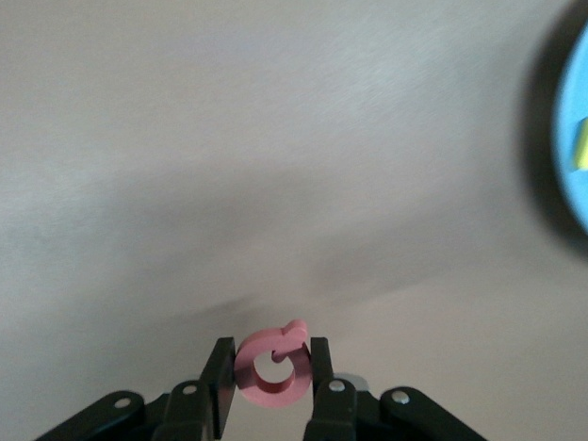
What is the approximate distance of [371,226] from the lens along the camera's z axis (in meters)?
0.22

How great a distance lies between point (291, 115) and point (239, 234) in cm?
7.6

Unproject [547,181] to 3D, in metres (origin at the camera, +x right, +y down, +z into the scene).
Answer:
(0.157, -0.024, 0.222)

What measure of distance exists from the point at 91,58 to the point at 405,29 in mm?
175

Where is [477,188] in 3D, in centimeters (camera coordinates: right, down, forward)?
(11.2, -1.9, 22.2)

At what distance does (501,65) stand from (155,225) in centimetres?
22.3

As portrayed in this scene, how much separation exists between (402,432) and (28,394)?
0.820ft

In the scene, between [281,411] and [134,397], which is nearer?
[134,397]

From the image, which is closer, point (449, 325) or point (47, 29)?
point (47, 29)

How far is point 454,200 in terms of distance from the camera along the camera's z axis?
0.731 ft

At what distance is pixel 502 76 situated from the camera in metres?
0.21

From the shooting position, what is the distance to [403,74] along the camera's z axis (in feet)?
0.68

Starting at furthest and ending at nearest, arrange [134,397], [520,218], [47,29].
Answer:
[520,218] → [47,29] → [134,397]

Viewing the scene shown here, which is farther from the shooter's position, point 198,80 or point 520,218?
point 520,218

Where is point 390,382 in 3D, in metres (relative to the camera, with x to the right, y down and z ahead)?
(0.066, 0.110, 0.245)

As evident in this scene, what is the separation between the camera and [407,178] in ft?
0.72

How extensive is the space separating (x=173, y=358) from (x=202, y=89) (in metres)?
0.17

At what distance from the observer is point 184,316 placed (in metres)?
0.23

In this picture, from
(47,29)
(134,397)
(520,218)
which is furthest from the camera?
(520,218)

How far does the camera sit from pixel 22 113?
0.665 ft

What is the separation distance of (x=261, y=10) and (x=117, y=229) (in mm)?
150

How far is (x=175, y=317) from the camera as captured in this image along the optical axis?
0.754 ft

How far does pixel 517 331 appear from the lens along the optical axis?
0.795 feet
